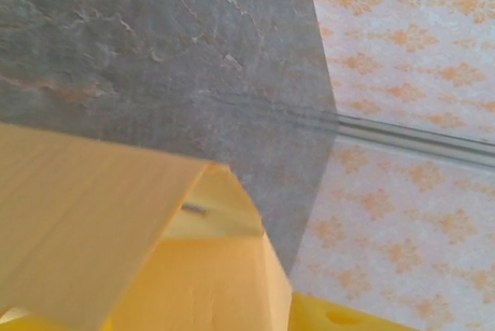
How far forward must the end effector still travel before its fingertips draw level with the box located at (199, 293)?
0.9 cm
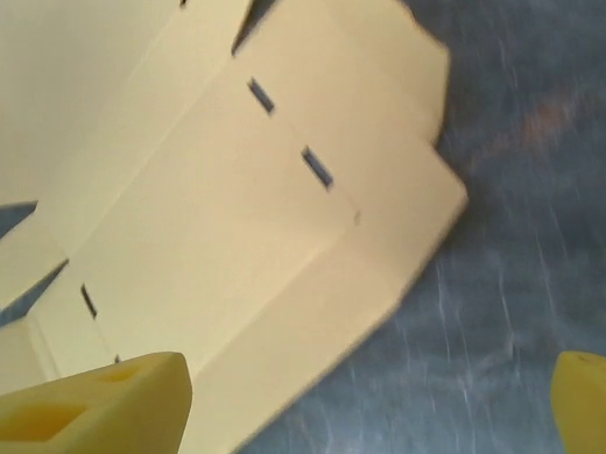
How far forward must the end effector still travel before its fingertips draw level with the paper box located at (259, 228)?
10.2 cm
